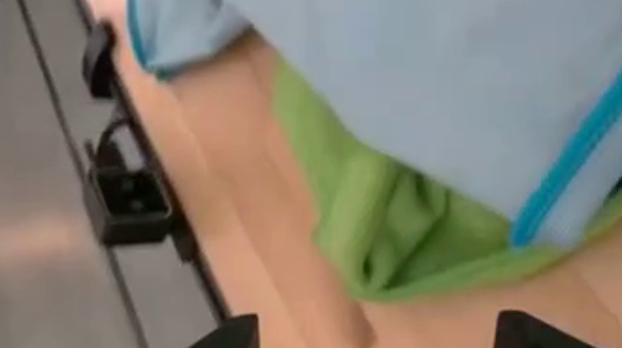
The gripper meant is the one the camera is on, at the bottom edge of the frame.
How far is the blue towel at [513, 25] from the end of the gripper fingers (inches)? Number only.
4.6
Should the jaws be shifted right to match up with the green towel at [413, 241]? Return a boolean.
true
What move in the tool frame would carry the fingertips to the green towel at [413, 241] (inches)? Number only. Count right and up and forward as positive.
1.0, -1.1, 4.8
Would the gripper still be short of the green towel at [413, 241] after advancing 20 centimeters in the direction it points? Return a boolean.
false
